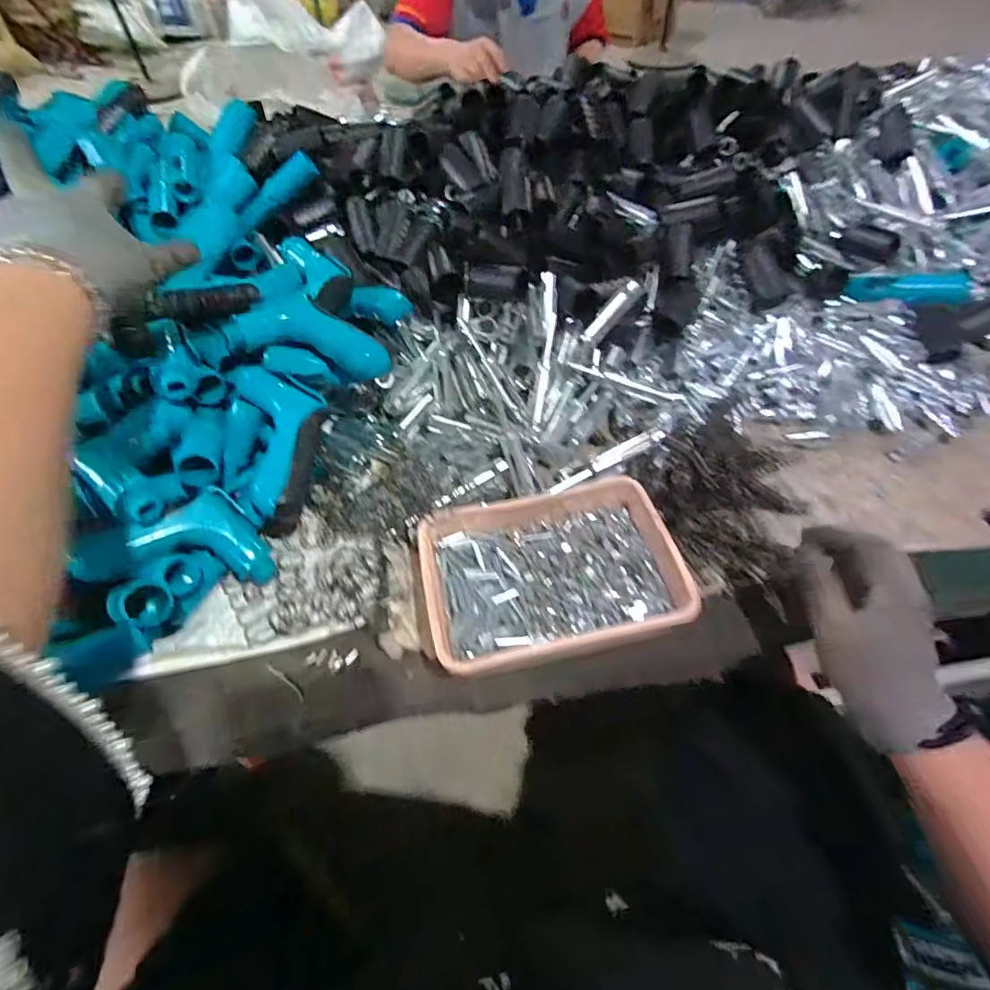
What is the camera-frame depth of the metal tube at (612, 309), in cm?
54.1
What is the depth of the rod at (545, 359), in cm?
54.0
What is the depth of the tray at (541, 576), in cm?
42.5
